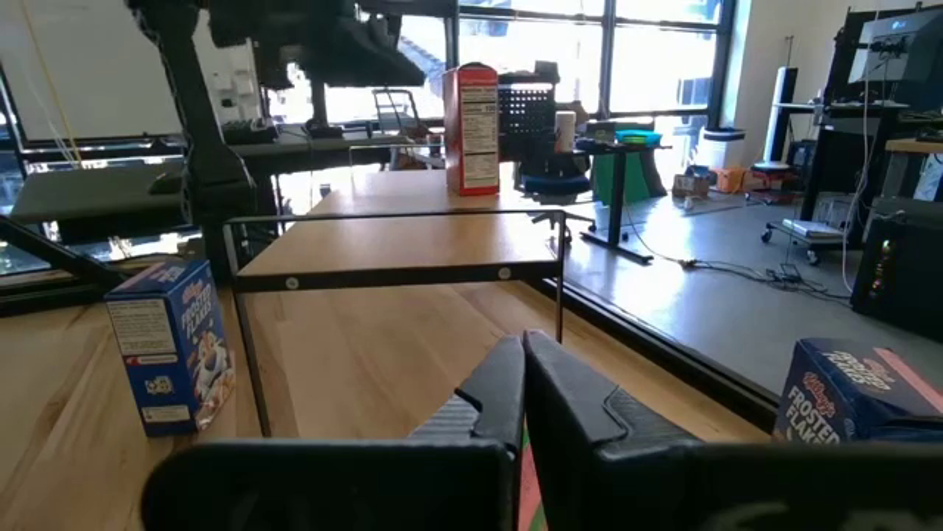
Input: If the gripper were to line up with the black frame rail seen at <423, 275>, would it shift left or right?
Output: Looks like left.
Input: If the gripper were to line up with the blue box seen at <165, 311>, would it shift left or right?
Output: Looks like left.
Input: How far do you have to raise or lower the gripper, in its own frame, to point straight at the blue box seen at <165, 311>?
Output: For the arm to point straight at the blue box seen at <165, 311>, its up/down shift in the gripper frame is 91 millimetres down.
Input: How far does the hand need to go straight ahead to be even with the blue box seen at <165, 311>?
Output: Around 205 millimetres to go.
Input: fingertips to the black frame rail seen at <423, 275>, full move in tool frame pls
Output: Move the gripper 45 millimetres left, 51 millimetres down and 174 millimetres forward.
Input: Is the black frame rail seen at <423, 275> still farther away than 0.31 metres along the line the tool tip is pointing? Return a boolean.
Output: false
